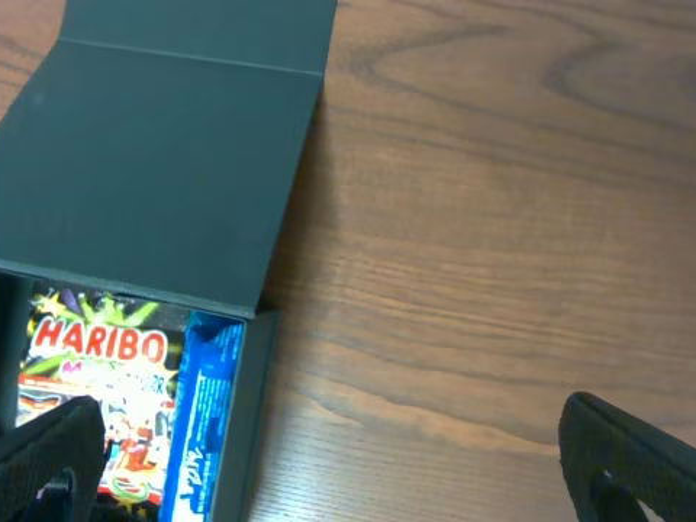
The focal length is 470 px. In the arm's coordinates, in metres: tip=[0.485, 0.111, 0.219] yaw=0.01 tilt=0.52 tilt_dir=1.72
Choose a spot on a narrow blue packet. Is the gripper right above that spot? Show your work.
Narrow blue packet: pixel (215, 332)
Spot straight below the gripper: (351, 337)
Error right in the image ≈ -0.083 m
Error up in the image ≈ 0.005 m
Image right, in the arm's axes = (cos(yaw), sin(yaw)) = (cos(0.01), sin(0.01)) = (1.000, 0.010)
Image up, in the arm's axes = (-sin(yaw), cos(yaw)) = (-0.010, 1.000)
Move = error right * image right + error up * image up = -0.083 * (1.000, 0.010) + 0.005 * (-0.010, 1.000) = (-0.083, 0.004) m
Goal = tip + move = (0.485, 0.111) + (-0.083, 0.004) = (0.402, 0.115) m
Length of the move = sqrt((-0.083)^2 + 0.004^2) = 0.083 m
Lined up (within 0.02 m)? 0.083 >= 0.02, so no
